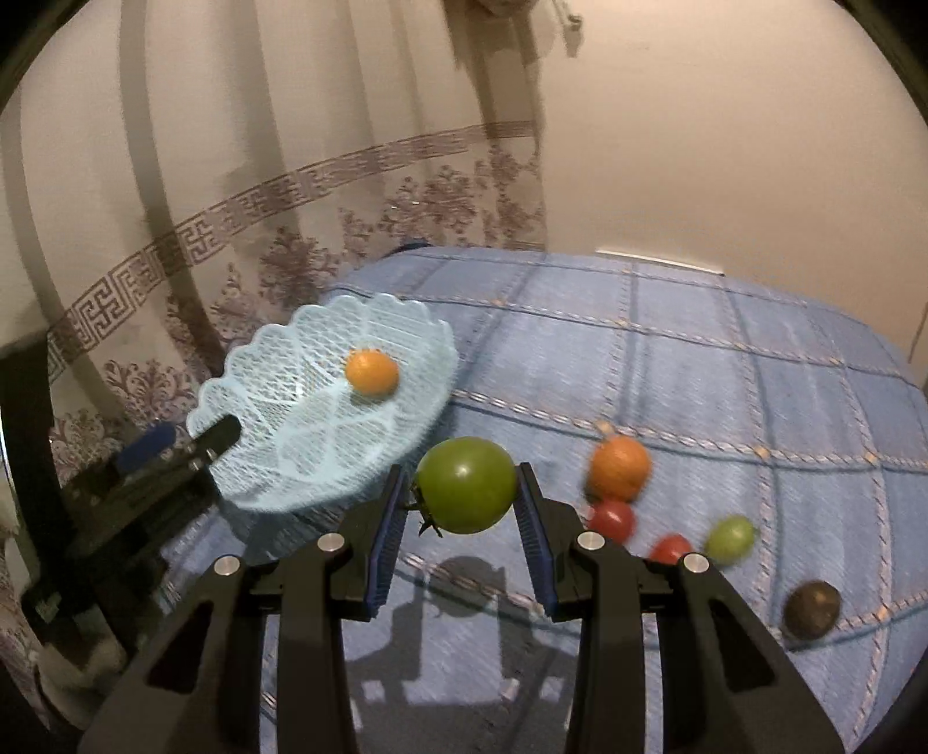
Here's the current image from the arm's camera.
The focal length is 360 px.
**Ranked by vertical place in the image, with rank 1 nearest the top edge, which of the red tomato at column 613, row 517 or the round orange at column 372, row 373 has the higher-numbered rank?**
The red tomato.

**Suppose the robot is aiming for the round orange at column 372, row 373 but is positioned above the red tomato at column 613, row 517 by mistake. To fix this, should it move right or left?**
Left.

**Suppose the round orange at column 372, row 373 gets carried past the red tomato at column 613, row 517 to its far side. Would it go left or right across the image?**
Right.

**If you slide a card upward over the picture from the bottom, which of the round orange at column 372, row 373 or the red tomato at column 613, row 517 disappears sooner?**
The red tomato.

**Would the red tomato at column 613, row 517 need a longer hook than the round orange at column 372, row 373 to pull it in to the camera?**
No.

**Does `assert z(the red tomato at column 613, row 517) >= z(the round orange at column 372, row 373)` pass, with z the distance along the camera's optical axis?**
No.

